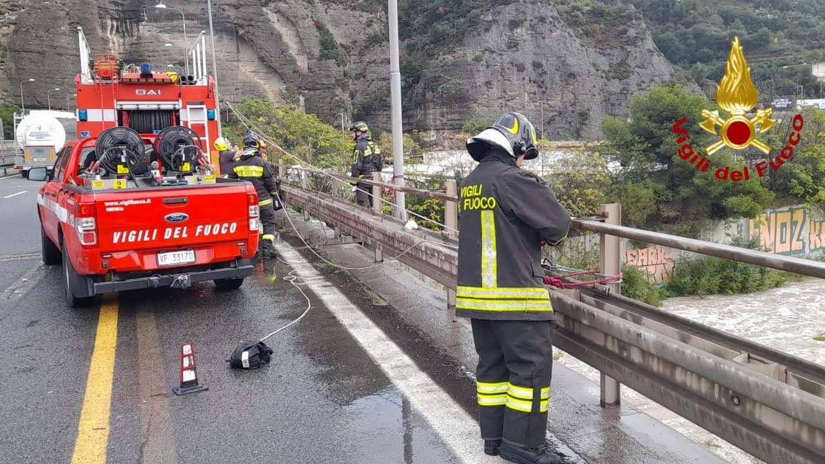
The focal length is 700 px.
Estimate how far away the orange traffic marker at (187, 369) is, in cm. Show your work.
Edge pixels: (189, 342), (189, 393)
Physical size parallel to the image plane: about 36.7 cm
Apparent size = 393 - 342 = 51 px
Distance = focal length * physical size / apparent size = 700 * 36.7 / 51 = 503.7 cm
